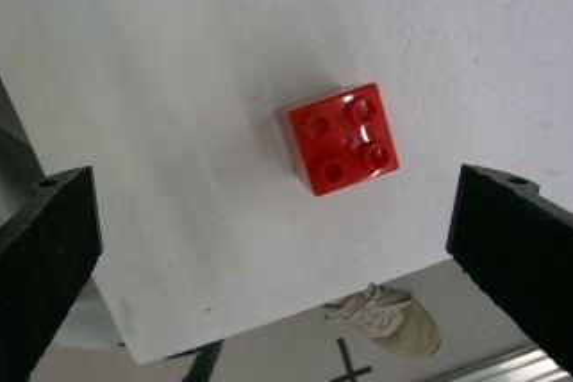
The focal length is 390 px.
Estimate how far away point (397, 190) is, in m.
0.180
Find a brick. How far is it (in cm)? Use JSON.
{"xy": [340, 138], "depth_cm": 13.4}
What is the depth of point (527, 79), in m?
0.175
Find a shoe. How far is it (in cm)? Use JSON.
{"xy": [386, 316], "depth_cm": 62.5}
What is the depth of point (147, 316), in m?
0.183
